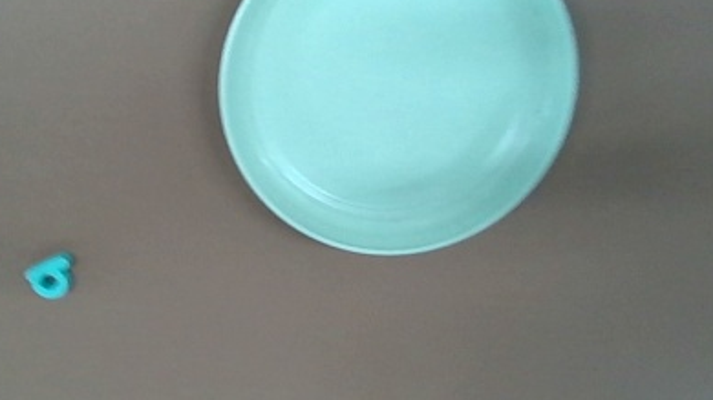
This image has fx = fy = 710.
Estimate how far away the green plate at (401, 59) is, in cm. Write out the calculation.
Actual size ≈ 19.8 cm
Edge pixels: (220, 79), (576, 79)
Apparent size = 576 - 220 = 356 px
Depth = focal length * actual size / apparent size = 710 * 19.8 / 356 = 39.5 cm
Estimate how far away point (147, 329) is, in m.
0.488
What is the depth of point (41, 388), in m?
0.509
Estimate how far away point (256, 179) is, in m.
0.418
